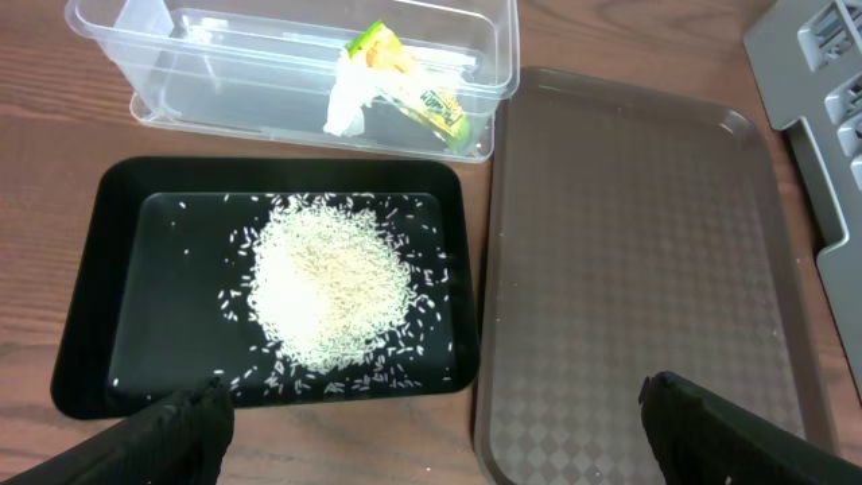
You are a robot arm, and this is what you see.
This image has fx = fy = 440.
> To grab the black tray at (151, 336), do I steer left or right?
left
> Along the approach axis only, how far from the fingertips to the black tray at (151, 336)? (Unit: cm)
18.2
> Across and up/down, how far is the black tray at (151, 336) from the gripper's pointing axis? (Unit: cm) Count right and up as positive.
(-20.5, -12.7)
